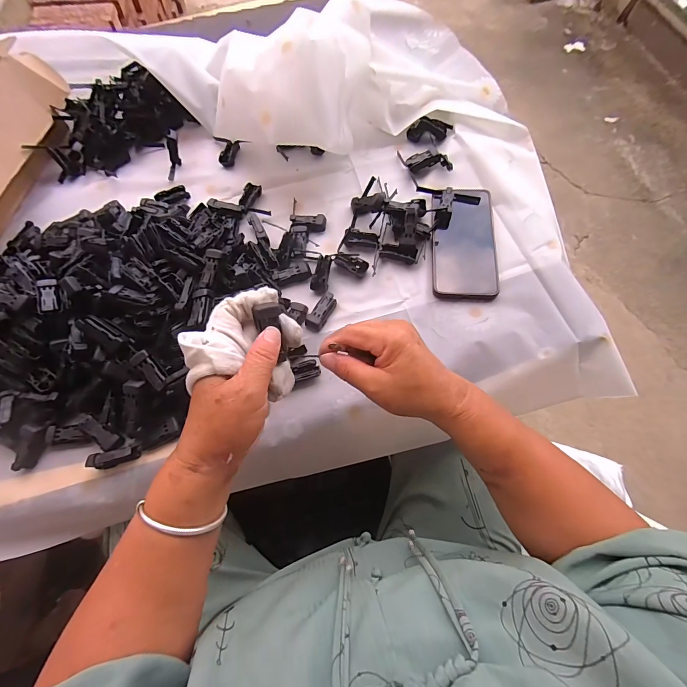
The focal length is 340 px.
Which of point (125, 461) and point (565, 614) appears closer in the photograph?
point (565, 614)

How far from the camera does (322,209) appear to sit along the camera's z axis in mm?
481

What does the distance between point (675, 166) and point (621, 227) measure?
0.39 m

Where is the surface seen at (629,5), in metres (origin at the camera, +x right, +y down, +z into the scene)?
(1.198, -1.413, 1.436)

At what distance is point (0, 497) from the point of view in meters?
0.36

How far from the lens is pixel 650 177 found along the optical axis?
118.6cm

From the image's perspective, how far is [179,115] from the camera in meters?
0.57

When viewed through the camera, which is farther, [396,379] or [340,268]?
[340,268]

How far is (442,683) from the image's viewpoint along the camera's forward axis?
0.18 metres

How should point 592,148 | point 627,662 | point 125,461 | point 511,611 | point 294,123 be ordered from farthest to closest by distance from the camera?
point 592,148
point 294,123
point 125,461
point 511,611
point 627,662

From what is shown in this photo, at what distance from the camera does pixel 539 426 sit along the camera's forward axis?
865 mm

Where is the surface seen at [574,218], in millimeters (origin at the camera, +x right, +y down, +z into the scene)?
(760, -410, 1128)

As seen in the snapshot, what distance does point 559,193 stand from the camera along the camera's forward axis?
1.16 metres

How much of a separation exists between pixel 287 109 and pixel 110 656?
527 millimetres

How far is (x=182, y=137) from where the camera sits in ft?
1.83

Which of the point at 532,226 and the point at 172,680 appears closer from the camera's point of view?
the point at 172,680

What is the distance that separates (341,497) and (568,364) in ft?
1.10

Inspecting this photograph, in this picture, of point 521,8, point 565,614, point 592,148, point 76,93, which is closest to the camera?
point 565,614

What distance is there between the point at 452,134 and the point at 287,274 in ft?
1.08

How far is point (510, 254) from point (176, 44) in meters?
0.57

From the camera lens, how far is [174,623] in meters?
0.24

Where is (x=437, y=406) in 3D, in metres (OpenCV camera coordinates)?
(0.075, 0.050, 0.271)

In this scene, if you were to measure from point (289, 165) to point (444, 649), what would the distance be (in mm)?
563
